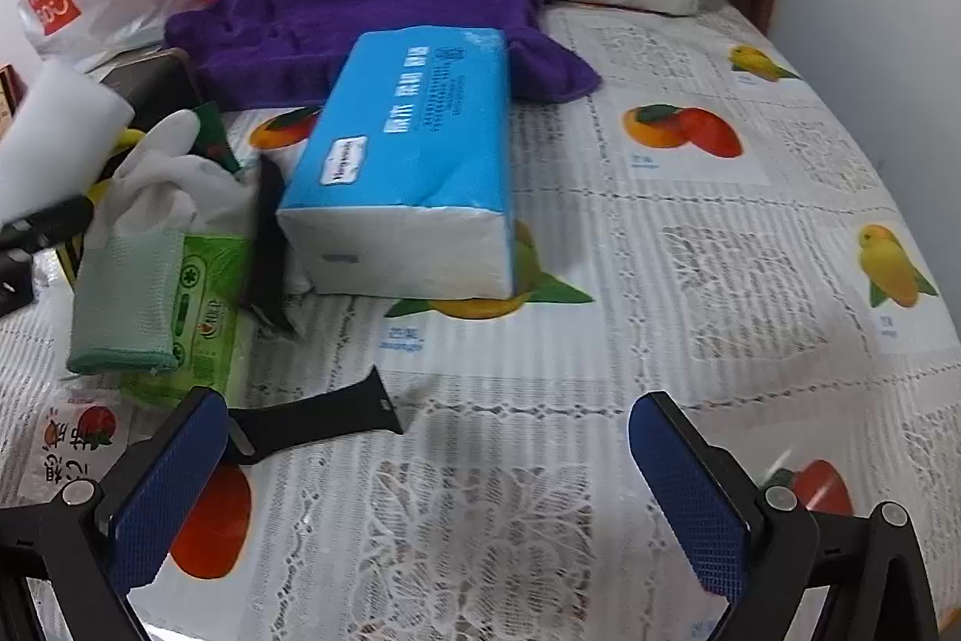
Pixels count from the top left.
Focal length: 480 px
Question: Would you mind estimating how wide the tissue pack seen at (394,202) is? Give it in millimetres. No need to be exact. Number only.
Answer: 85

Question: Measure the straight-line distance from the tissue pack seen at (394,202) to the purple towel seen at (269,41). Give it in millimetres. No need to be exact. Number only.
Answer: 317

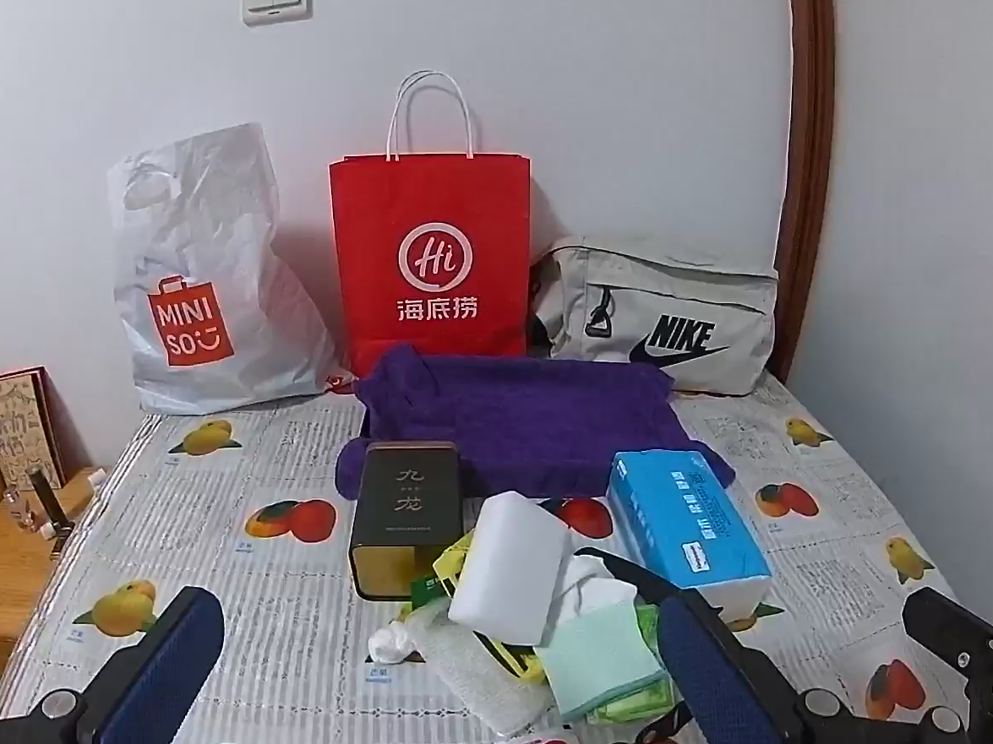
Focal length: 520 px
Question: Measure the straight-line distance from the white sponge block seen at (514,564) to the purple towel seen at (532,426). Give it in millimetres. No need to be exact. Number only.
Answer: 290

